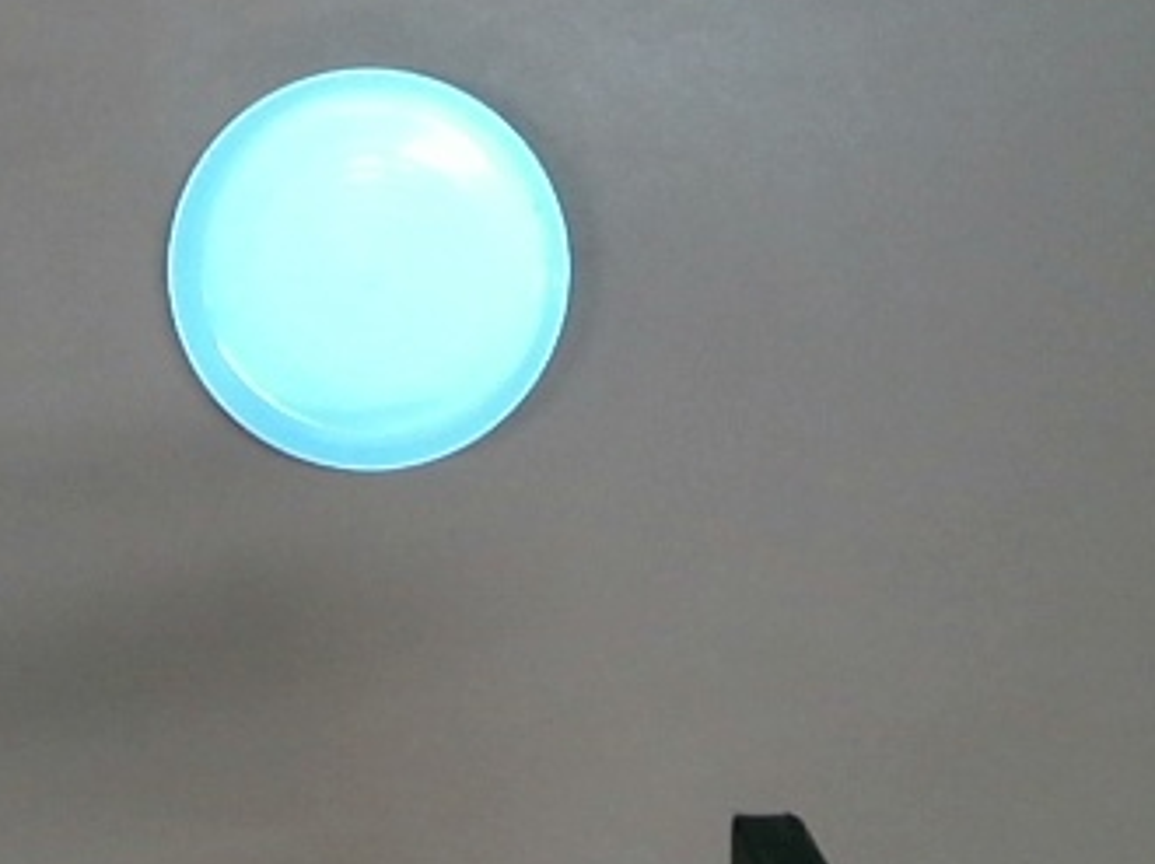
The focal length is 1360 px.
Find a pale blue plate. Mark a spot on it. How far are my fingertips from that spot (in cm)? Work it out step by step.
Where the fingertips would meet: at (332, 844), depth ≈ 16.4 cm
Pale blue plate: at (369, 239), depth ≈ 63.2 cm
Forward = object depth - fingertip depth = 63.2 - 16.4 = 46.8 cm
Right of the fingertips ≈ -1.4 cm
Down from the fingertips ≈ -11.2 cm
Straight-line distance = sqrt(forward^2 + right^2 + down^2) = sqrt(46.8^2 + (-1.4)^2 + (-11.2)^2) = 48.1 cm
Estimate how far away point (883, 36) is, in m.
0.62
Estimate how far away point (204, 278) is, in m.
0.63
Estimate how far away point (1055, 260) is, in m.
0.64
